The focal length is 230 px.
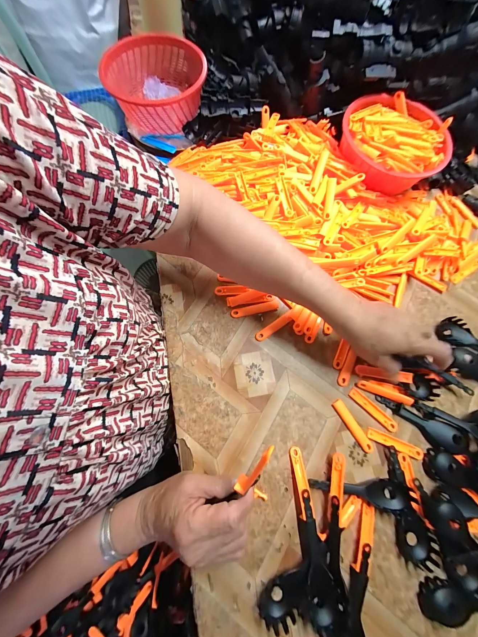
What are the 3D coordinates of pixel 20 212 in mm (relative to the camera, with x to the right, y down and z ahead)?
(-137, -66, 143)

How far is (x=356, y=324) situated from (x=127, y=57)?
642mm

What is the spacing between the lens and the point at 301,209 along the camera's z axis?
38.9 cm

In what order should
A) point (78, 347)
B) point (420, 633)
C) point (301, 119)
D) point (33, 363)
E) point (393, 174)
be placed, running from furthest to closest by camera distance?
point (301, 119) → point (393, 174) → point (420, 633) → point (78, 347) → point (33, 363)

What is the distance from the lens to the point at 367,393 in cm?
34.9

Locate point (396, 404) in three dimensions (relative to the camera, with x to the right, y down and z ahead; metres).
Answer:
(0.227, 0.124, 0.344)

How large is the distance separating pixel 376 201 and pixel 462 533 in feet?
1.586

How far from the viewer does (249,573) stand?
0.919 feet

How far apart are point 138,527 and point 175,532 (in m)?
0.077

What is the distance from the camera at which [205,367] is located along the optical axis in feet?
1.123

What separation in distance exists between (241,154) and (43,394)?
0.472 meters

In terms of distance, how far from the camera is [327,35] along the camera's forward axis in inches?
14.38

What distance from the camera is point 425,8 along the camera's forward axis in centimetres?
39.5

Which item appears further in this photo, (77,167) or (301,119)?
(301,119)

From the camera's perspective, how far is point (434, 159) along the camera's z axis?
1.283ft

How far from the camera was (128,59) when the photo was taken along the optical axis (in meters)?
0.445

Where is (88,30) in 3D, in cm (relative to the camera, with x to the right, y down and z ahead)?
(-51.7, -98.8, 78.0)

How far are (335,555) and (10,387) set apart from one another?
14.60 inches

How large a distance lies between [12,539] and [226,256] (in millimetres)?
291

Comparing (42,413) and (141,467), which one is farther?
(141,467)

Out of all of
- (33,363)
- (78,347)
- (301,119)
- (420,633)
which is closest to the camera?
(33,363)

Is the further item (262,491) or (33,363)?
(262,491)

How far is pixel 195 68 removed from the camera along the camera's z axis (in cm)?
45.0
